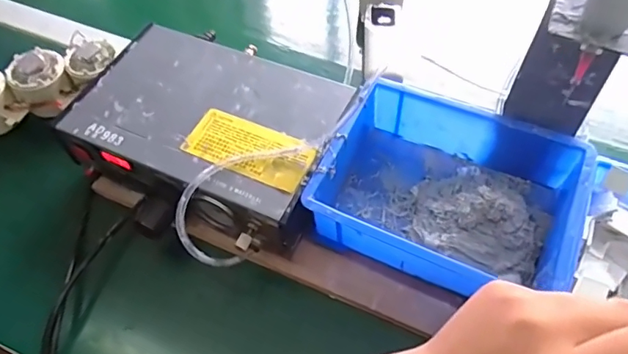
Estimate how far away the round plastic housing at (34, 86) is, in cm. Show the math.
Endpoints: (39, 47), (39, 116)
True size ≈ 6.9 cm
Apparent size = 116 - 47 = 69 px
Focal length ≈ 490 px
Depth = focal length · true size / apparent size = 490 · 6.9 / 69 = 49.0 cm
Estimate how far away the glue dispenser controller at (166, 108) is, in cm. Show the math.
Endpoints: (56, 132), (308, 213)
True size ≈ 23.5 cm
Apparent size = √((308 - 56)² + (213 - 132)²) = 265 px
Depth = focal length · true size / apparent size = 490 · 23.5 / 265 = 43.5 cm
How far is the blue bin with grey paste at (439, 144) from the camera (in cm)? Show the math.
Endpoints: (311, 174), (578, 258)
True size ≈ 23.0 cm
Apparent size = √((578 - 311)² + (258 - 174)²) = 280 px
Depth = focal length · true size / apparent size = 490 · 23.0 / 280 = 40.2 cm
